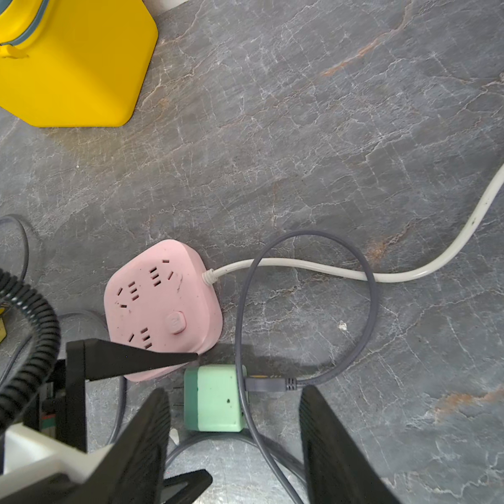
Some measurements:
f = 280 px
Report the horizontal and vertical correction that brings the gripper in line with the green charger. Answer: 13 mm left, 106 mm down.
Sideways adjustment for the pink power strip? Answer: 57 mm left.
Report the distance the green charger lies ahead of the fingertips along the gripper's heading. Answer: 70 mm.
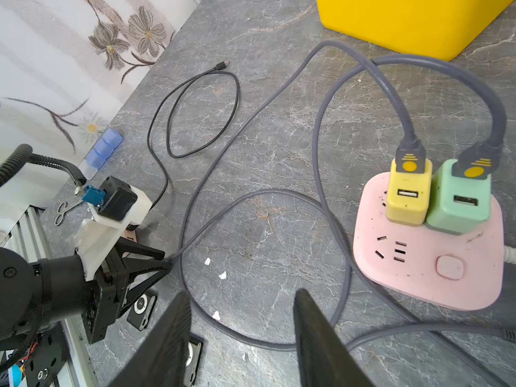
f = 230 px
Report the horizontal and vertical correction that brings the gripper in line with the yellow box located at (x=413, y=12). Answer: 187 mm right, 120 mm up.
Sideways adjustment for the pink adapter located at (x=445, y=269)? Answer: 155 mm right.
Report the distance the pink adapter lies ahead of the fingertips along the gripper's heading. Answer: 65 mm.
